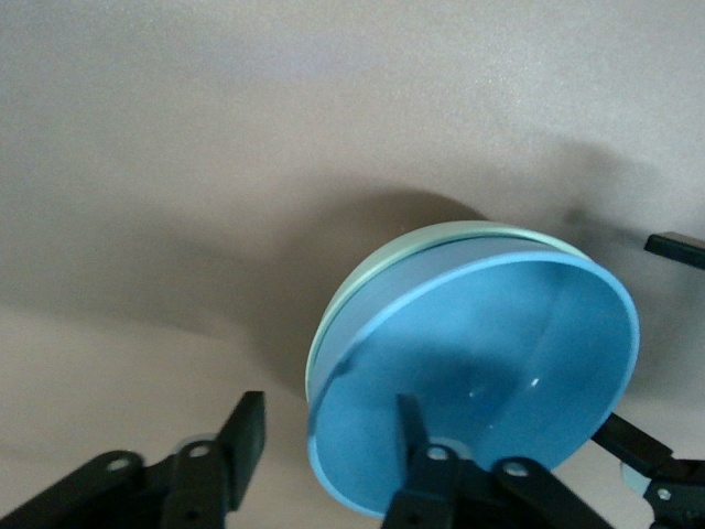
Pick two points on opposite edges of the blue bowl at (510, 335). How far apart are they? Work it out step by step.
True size ~ 11.5 cm
Edge pixels: (310, 406), (636, 316)
Apparent size = sqrt((636 - 310)**2 + (406 - 316)**2) = 338 px
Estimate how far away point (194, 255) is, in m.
0.201
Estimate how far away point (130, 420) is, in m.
0.239
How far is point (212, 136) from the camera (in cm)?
18.0
